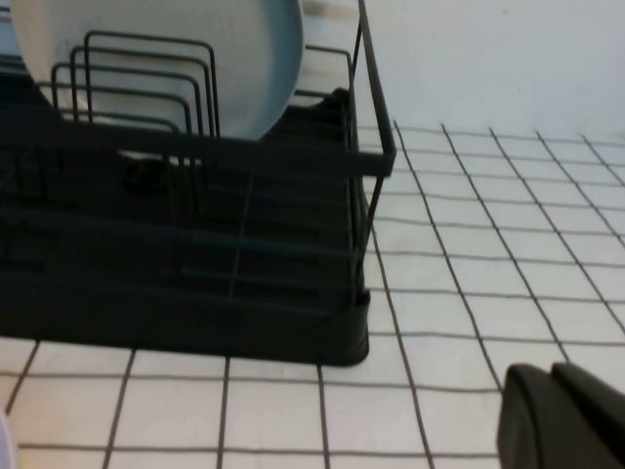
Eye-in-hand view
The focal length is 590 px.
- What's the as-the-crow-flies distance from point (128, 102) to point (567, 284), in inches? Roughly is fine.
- The distance from point (128, 102) to point (567, 284) is 13 inches.
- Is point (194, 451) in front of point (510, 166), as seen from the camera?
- yes
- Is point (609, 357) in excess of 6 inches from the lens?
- yes
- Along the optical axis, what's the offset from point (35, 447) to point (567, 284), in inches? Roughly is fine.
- The depth gap between point (35, 447) and the farther point (567, 284) is 5 inches.
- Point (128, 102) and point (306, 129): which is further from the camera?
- When point (128, 102) and point (306, 129) are compared by camera distance, the farther is point (306, 129).
